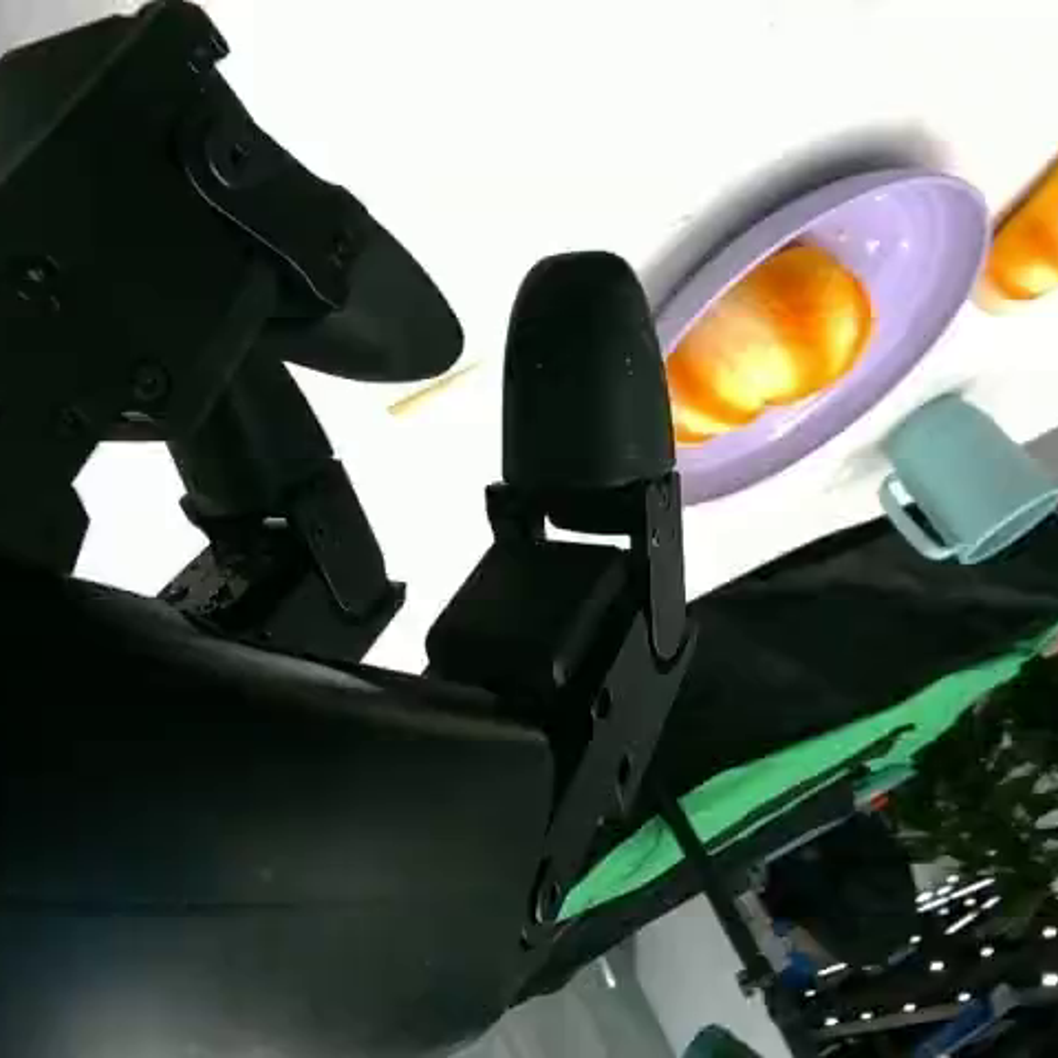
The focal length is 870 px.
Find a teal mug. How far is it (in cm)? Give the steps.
Location: (962, 486)
Edges: (898, 427), (1014, 544)
Size in pixels = sqrt((1014 - 898)**2 + (544 - 427)**2) = 165 px
Actual size ~ 11.2 cm
Depth = focal length * actual size / size in pixels = 870 * 11.2 / 165 = 59.1 cm
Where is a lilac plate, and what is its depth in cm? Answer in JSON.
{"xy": [902, 267], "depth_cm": 39.8}
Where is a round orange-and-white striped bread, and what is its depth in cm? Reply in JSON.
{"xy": [768, 336], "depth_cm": 33.1}
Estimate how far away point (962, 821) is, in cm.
407.5
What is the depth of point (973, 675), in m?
1.10
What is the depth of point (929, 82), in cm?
31.2
